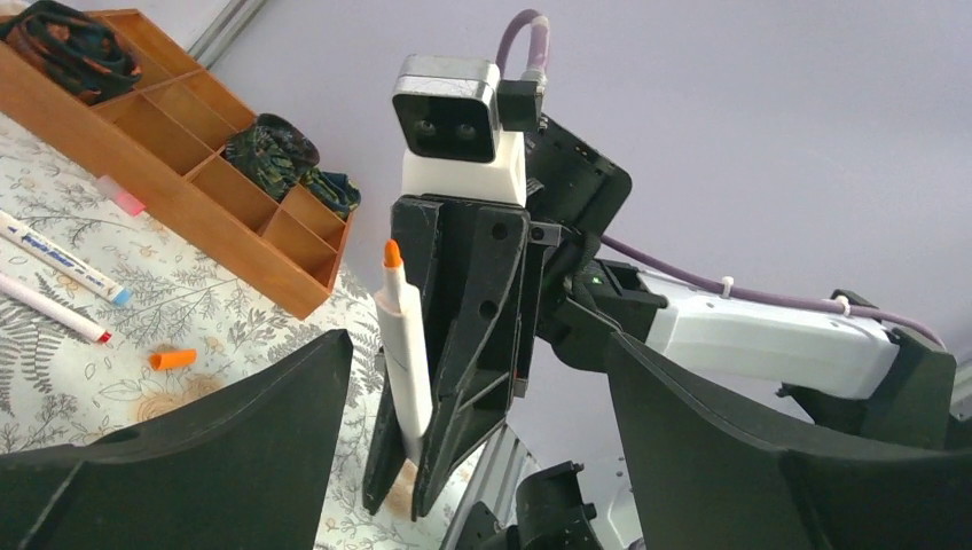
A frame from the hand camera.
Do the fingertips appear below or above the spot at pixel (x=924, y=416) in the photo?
Above.
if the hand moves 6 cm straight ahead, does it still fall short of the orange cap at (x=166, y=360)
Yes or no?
Yes.
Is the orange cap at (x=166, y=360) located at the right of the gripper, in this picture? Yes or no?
No.
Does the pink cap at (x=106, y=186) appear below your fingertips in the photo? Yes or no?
No.
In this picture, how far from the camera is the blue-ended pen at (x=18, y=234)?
33.2 cm.
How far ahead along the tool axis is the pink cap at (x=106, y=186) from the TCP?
25.1 cm.
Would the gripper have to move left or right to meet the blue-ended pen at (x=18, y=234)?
Left.
